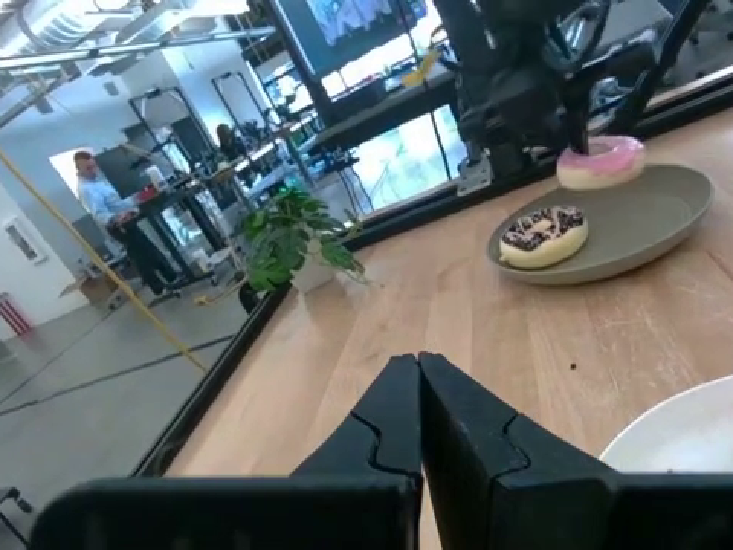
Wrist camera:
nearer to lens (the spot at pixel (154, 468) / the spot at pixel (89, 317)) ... spot at pixel (154, 468)
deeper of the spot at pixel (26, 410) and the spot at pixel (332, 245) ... spot at pixel (26, 410)
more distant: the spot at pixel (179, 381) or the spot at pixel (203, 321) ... spot at pixel (203, 321)
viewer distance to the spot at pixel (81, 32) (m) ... 3.87
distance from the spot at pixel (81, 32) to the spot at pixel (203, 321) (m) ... 2.57
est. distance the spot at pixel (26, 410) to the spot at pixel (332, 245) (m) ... 3.69
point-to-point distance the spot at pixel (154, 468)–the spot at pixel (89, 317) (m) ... 4.55
